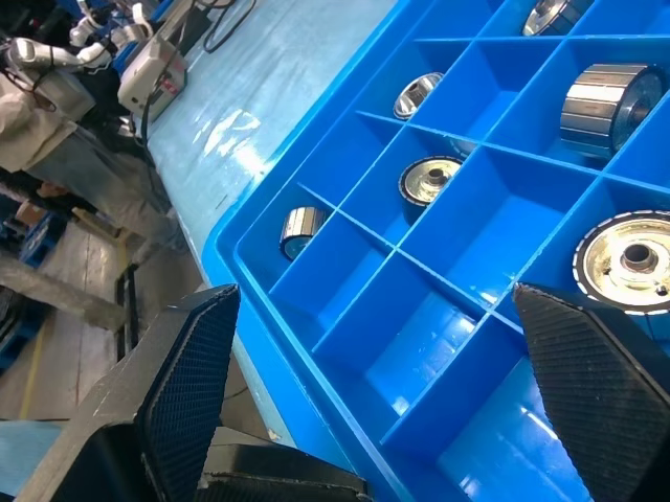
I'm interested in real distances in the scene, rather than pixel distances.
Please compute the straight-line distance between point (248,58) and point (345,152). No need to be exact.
39 cm.

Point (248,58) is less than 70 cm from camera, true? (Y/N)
Y.

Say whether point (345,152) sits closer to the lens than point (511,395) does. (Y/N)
N.

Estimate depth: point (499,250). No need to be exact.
18 cm.

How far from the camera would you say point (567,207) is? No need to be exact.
16 cm.

